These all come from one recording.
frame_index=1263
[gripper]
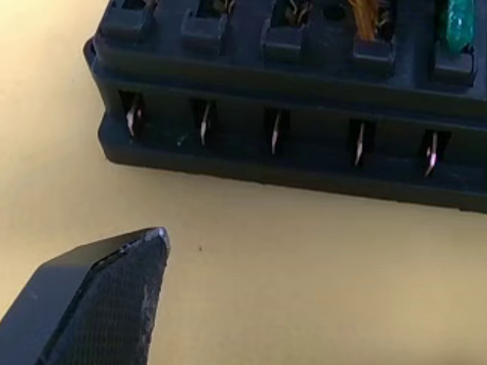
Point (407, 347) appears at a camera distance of 4.3 inches.
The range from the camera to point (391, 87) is 4.2 inches.
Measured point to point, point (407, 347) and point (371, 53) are 2.2 inches apart.
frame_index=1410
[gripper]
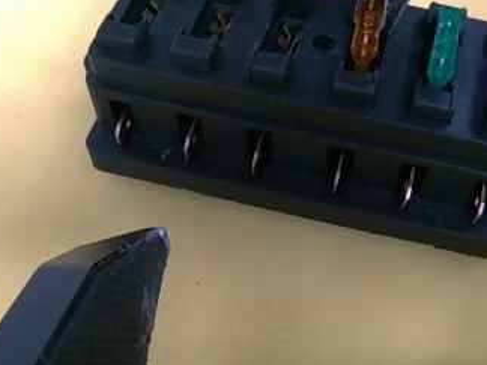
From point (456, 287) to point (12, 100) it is 4.4 inches.
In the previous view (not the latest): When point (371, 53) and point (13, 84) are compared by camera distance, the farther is point (13, 84).
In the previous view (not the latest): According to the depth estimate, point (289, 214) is 5.0 inches from the camera.
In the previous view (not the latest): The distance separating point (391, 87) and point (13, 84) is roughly 3.5 inches.
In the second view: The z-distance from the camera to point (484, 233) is 4.5 inches.
